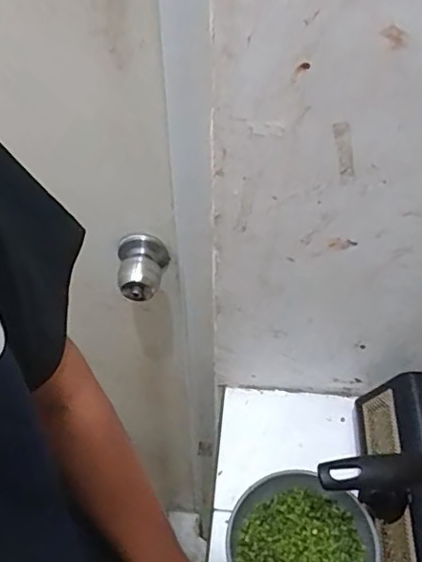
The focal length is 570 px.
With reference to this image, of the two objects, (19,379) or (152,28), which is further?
(152,28)

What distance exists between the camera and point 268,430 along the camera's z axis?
2.495 ft

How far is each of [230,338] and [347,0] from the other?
420mm

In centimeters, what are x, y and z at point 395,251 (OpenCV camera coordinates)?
(18.6, -2.9, 57.4)

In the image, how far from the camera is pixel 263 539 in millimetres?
620

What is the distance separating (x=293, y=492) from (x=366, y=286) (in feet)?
0.837

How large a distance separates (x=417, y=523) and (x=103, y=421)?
34.9 centimetres

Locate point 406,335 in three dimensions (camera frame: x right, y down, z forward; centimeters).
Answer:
(23.1, 6.4, 67.0)

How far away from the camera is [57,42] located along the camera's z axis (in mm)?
531

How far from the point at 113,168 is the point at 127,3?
0.633ft

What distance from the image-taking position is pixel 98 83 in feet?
1.837

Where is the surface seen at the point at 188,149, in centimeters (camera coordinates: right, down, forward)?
(-2.3, -13.0, 57.5)

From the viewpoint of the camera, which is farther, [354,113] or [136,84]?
[136,84]

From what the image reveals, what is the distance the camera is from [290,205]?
53.7cm

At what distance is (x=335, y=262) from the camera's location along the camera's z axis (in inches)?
23.23

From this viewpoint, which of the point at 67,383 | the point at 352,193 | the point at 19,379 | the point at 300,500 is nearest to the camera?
the point at 19,379

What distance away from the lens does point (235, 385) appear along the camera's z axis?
79.3cm

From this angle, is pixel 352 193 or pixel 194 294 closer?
pixel 352 193

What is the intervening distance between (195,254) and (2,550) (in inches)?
16.35

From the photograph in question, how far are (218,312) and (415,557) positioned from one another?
1.089 ft

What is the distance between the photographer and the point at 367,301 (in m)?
0.633

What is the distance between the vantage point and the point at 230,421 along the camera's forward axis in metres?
0.774

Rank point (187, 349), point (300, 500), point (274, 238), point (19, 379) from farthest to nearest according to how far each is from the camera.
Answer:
point (187, 349) → point (300, 500) → point (274, 238) → point (19, 379)
